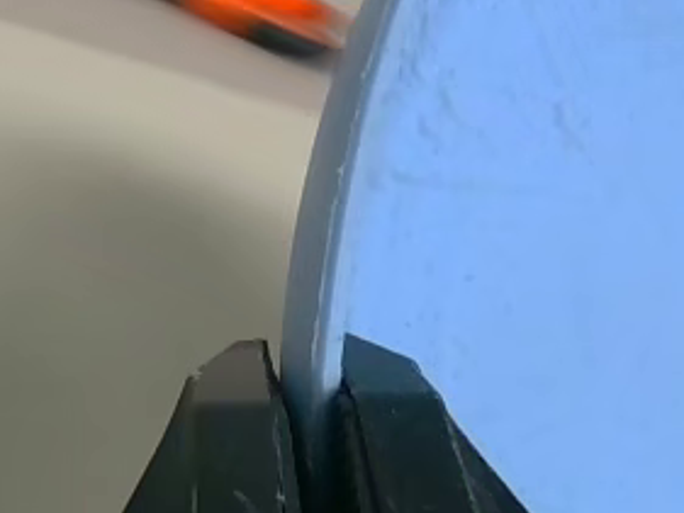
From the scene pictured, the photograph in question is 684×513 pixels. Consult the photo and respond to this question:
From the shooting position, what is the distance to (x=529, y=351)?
0.132 m

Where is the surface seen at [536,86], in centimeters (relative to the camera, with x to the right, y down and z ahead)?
(2.6, -2.3, 13.6)

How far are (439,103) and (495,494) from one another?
0.204 feet

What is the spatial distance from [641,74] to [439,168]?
0.158 ft

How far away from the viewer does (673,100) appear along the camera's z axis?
159mm

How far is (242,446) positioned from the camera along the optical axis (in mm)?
73

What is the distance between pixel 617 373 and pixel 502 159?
0.123 feet

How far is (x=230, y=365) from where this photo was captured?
0.272 feet

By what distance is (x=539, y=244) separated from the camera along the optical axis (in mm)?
135

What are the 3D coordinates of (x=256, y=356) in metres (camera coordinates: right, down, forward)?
(-0.008, 0.009, 0.085)

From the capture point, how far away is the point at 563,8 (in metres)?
0.141

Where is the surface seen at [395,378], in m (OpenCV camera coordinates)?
(0.004, 0.010, 0.082)

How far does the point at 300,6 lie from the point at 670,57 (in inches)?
15.74

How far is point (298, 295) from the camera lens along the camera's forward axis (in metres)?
0.086

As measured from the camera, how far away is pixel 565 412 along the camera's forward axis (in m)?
0.136

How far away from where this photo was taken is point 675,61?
160 mm

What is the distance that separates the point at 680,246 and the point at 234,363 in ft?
0.317

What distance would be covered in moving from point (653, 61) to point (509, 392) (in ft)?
0.198
